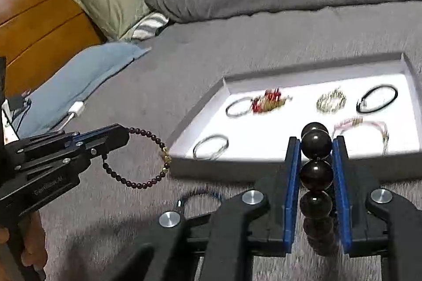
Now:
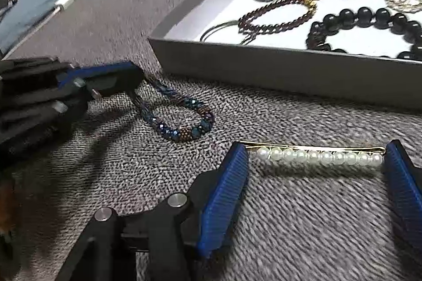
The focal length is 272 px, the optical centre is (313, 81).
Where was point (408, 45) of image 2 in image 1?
hidden
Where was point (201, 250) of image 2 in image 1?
on the gripper
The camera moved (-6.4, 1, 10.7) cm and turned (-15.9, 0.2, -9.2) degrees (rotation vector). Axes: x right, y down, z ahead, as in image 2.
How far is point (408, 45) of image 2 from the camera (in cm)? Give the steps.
Same point in image 1: hidden, so can't triangulate
Depth ≈ 19.3 cm
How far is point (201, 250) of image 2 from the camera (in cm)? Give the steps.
Same point in image 1: it moves with the camera, so can't triangulate
Depth ≈ 5.9 cm
